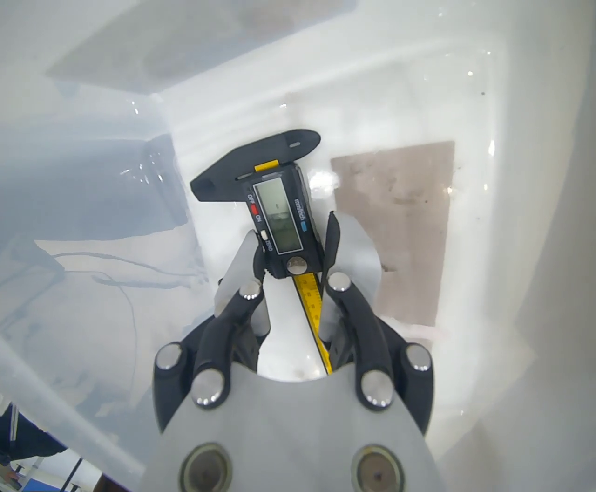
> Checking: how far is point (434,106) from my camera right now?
3.7 inches.
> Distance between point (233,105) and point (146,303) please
6.0 inches.
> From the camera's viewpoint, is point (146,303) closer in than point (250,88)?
Nope.
